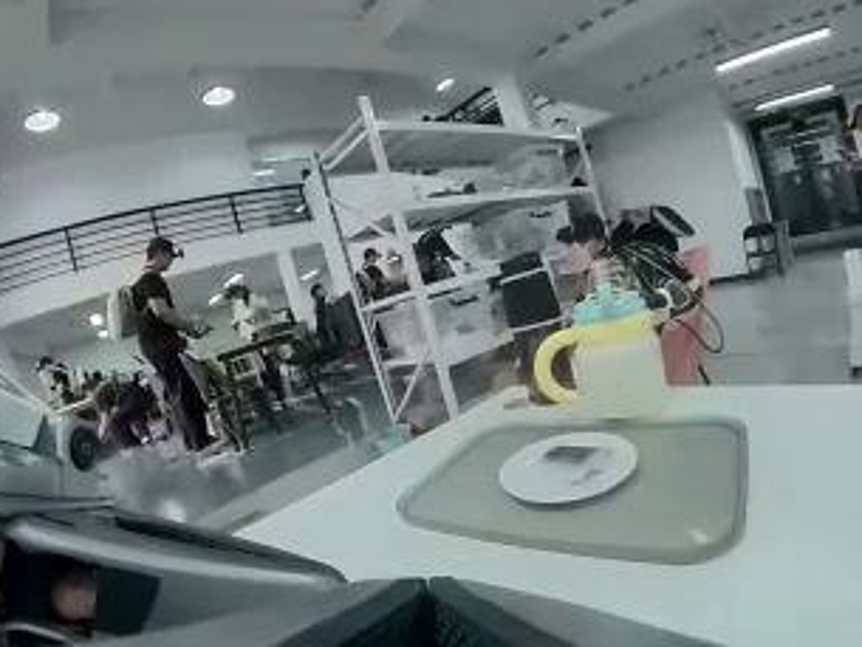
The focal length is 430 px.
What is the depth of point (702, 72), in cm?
385.1
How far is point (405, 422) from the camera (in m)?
2.598
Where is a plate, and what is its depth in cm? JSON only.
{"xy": [566, 473], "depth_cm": 43.1}
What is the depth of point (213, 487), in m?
2.503
